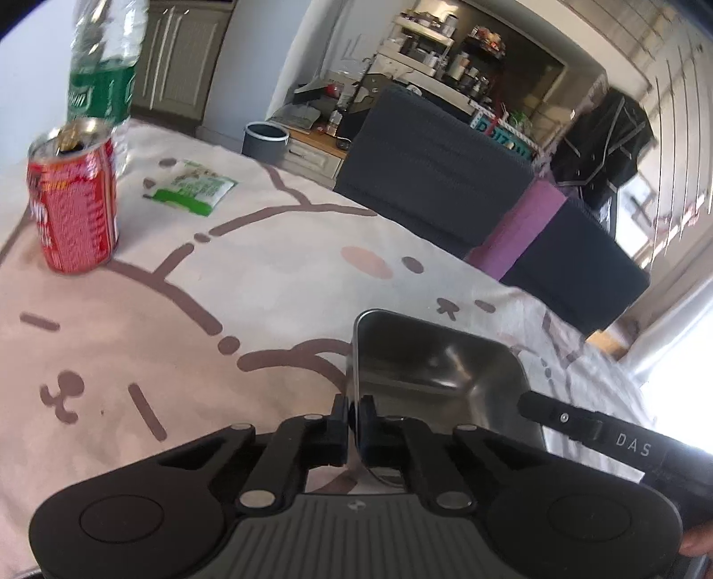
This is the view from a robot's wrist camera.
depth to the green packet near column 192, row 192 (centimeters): 26
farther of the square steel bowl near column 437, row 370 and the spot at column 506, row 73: spot at column 506, row 73
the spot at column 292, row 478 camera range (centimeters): 7
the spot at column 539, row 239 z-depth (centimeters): 77
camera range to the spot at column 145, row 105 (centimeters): 158
